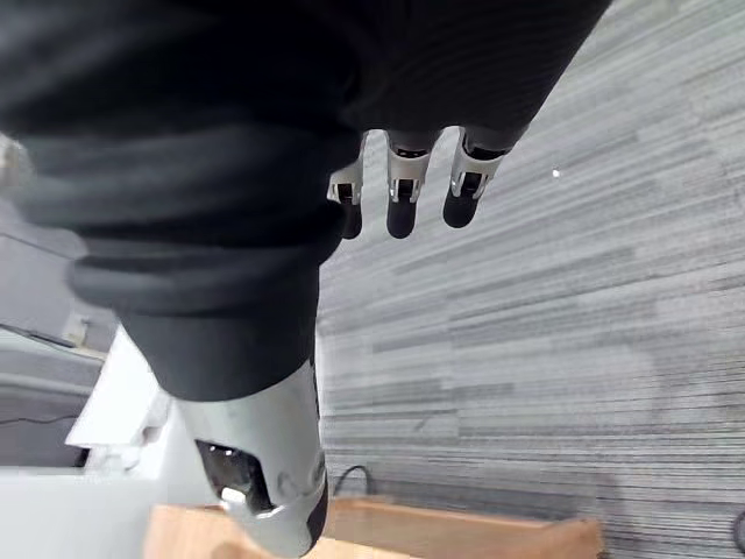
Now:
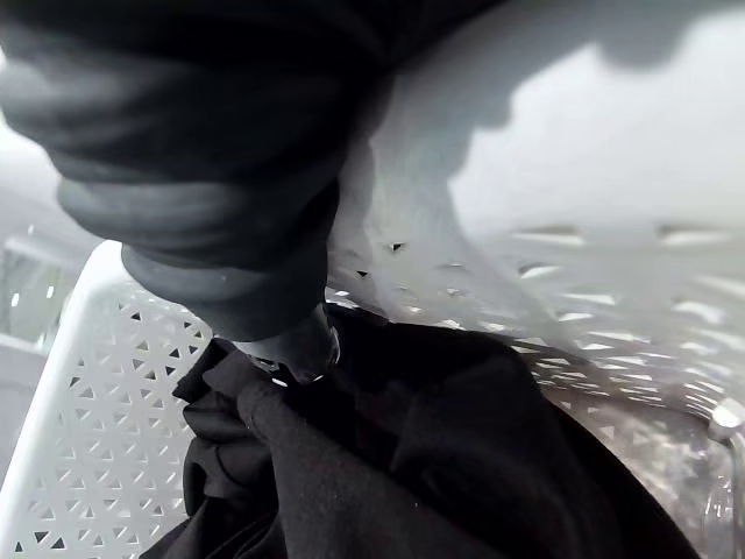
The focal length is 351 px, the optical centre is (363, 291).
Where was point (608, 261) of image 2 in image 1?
out of view
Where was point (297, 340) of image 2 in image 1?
on the gripper
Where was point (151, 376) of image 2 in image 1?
out of view
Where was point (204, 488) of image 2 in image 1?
out of view
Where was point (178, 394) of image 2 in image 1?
out of view
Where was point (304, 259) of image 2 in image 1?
on the gripper
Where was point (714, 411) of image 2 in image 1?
out of view
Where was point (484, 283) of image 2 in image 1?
out of view
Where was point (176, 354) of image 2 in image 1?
out of view
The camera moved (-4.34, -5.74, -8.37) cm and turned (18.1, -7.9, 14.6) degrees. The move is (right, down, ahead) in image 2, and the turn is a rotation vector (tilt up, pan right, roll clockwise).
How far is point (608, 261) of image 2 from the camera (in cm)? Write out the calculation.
Match in image 1: out of view, so can't triangulate
Depth ≈ 6.1 cm
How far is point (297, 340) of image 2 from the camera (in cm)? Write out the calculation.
Match in image 1: it moves with the camera, so can't triangulate
Depth ≈ 8.9 cm
